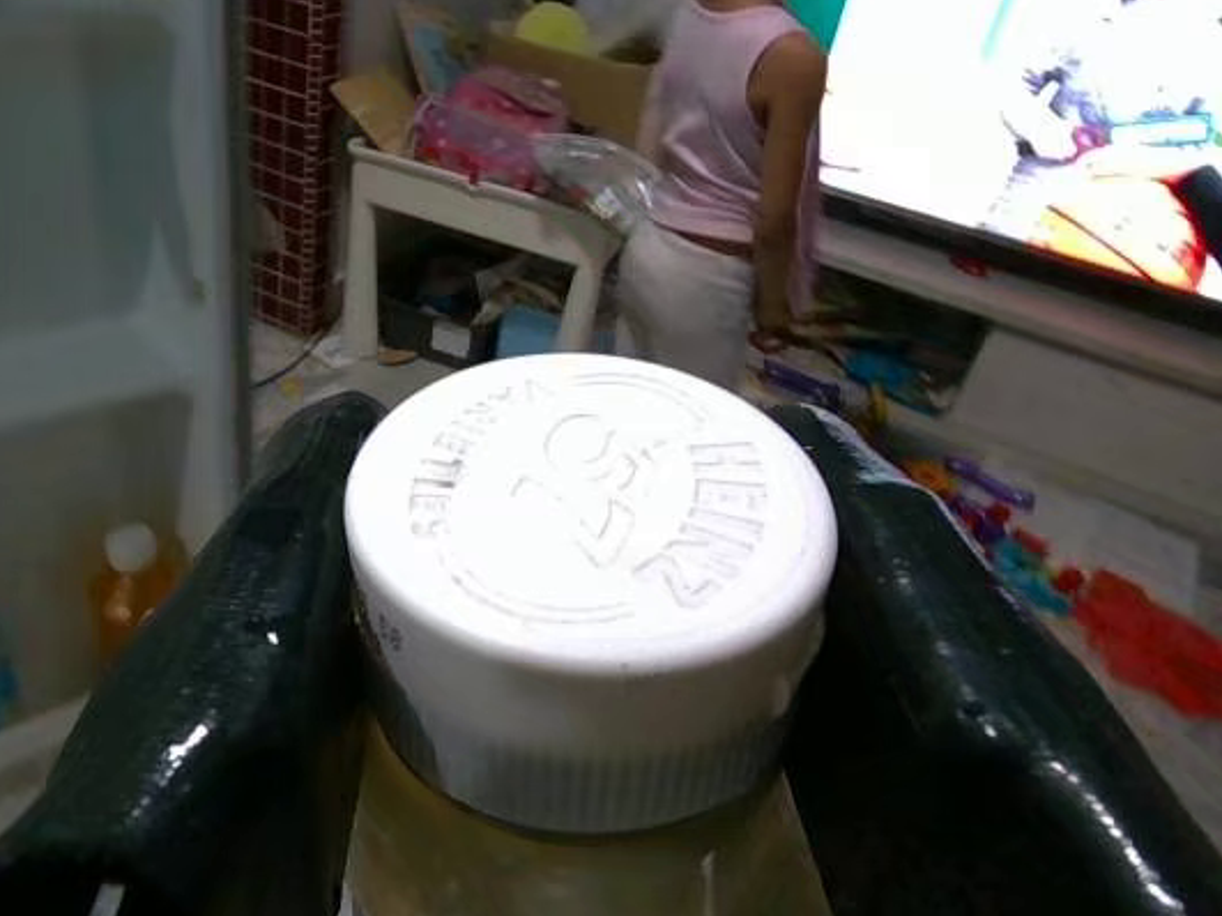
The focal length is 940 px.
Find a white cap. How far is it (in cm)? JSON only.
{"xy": [592, 542], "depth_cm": 6.5}
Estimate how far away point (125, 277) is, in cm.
54.8
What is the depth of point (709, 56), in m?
1.00
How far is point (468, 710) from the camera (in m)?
0.06
